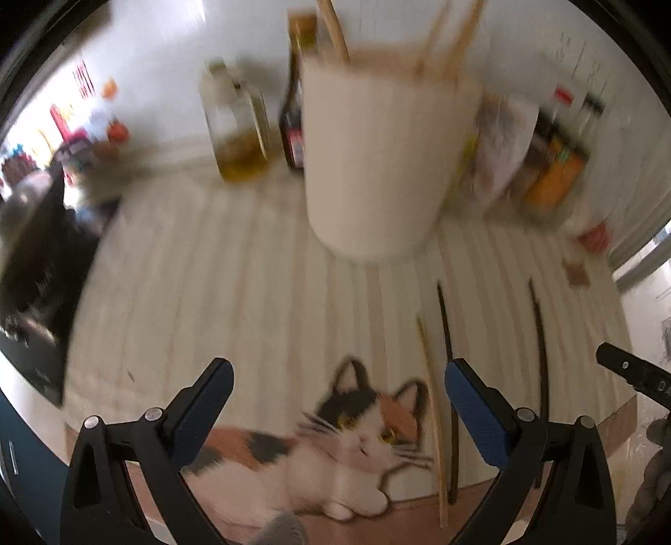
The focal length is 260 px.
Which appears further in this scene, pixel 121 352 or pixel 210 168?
pixel 210 168

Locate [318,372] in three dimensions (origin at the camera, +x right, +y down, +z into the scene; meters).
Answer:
(-0.019, 0.082, 0.232)

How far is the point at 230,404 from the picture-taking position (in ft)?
0.700

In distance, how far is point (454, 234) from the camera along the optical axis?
1.017ft

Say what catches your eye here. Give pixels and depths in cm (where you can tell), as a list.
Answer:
- cream utensil holder [377, 167]: 17.2 cm
- dark sauce bottle [295, 105]: 25.5 cm
- black stove [37, 273]
- oil bottle [238, 122]: 26.6 cm

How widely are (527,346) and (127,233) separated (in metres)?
0.595

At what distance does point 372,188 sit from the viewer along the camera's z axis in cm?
19.1

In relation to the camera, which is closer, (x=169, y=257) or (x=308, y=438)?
(x=308, y=438)

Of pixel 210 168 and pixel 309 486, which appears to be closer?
pixel 309 486

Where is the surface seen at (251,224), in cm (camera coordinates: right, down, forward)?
(-11.1, -7.8, 31.0)

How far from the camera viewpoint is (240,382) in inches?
8.83

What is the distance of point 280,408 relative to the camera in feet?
0.706

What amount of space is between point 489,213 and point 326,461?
1.216 ft

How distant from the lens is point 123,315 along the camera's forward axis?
0.812ft

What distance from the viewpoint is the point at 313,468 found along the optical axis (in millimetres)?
189

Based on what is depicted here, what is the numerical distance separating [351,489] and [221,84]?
451mm

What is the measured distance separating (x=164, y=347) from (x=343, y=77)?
0.988 ft

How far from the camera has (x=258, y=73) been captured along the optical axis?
10.17 inches
